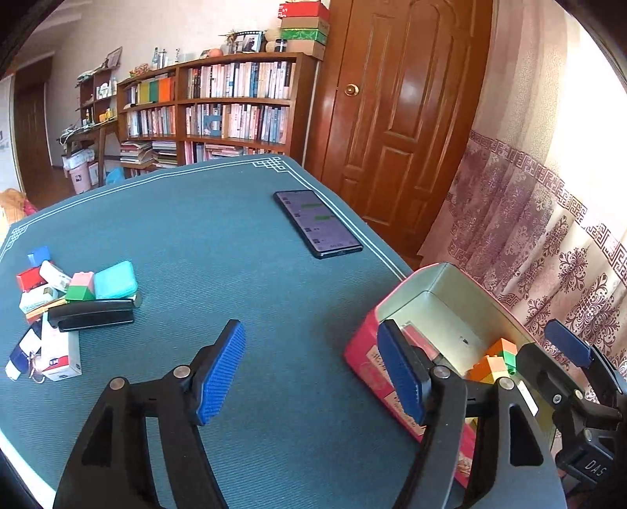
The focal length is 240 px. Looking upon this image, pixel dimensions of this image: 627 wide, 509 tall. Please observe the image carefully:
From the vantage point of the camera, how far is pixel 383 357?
104 mm

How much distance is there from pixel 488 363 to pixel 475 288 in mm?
100

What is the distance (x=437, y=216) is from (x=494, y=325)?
3.865ft

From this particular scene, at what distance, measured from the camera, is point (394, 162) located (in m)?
1.19

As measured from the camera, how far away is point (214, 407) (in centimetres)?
6.9

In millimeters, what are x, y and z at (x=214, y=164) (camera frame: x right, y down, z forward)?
(-215, -221, 485)

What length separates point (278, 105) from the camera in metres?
1.05

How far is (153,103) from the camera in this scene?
46.30 inches

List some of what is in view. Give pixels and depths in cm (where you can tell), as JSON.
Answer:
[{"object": "pink-sided tin box", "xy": [365, 352], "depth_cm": 18.0}, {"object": "black phone", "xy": [318, 223], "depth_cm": 34.7}, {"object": "wooden door", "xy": [396, 118], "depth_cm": 103.7}, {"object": "black stapler", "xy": [94, 315]}, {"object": "patterned curtain", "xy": [549, 219]}, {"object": "bookshelf", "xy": [220, 110], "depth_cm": 113.2}]

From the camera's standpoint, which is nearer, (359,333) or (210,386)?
(210,386)

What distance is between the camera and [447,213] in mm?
1091

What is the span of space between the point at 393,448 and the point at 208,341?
0.19 meters

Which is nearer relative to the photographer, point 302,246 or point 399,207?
point 302,246

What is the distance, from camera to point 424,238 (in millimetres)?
1387

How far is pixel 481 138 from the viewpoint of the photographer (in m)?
0.77

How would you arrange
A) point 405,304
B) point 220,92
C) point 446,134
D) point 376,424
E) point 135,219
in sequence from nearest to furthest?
1. point 376,424
2. point 405,304
3. point 135,219
4. point 446,134
5. point 220,92

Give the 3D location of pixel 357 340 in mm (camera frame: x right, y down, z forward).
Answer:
(39, 63, 185)

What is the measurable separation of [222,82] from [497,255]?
152.3 centimetres
